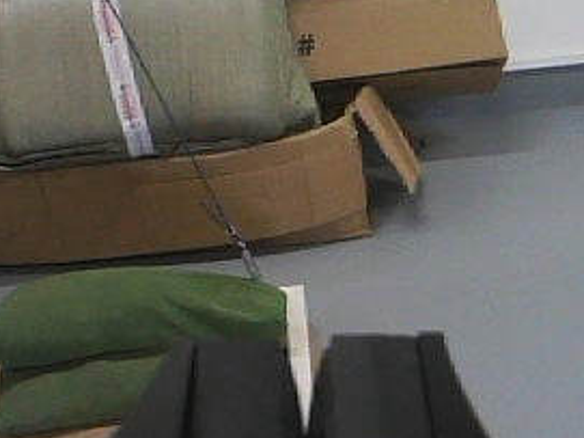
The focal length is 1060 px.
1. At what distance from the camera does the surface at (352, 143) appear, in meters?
1.98m
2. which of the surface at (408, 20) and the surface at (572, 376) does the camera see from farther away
The surface at (408, 20)
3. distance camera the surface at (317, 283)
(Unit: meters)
1.96m
